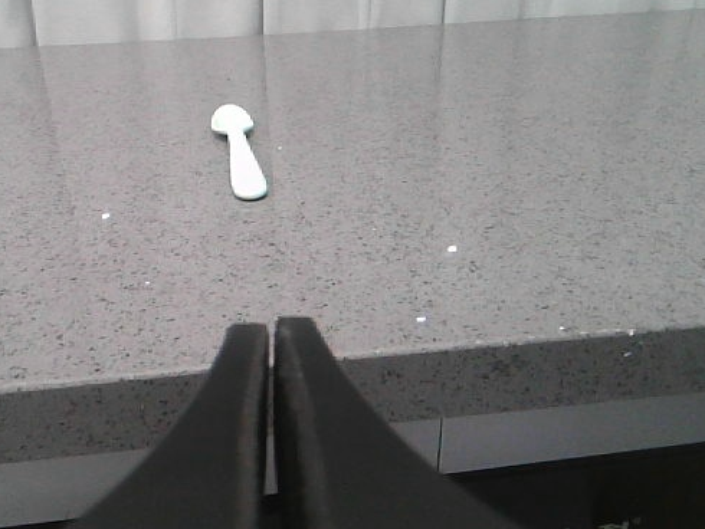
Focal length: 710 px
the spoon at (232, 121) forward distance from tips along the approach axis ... 429 mm
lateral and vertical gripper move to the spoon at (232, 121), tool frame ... left by 19 mm, down by 82 mm
